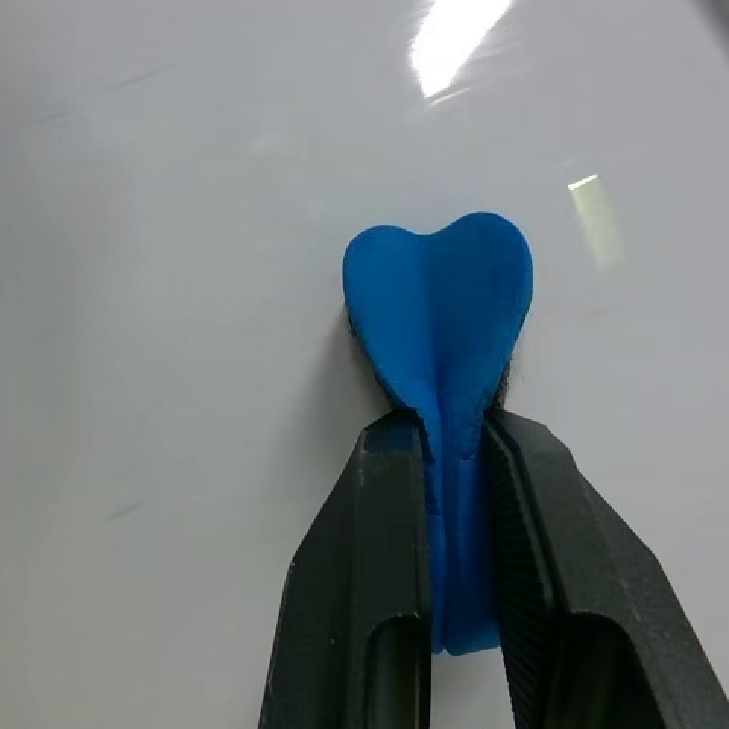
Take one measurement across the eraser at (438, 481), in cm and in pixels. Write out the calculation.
Real size ≈ 6.9 cm
Opposite edges: (438, 231), (438, 649)
Apparent size = 649 − 231 = 418 px
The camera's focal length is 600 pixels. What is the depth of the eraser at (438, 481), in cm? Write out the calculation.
Distance = focal length × real size / apparent size = 600 × 6.9 / 418 = 9.9 cm
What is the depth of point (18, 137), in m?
0.13
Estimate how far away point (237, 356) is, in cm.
11.9
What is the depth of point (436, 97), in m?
0.13
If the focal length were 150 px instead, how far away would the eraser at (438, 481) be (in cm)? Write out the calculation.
Distance = focal length × real size / apparent size = 150 × 6.9 / 418 = 2.5 cm
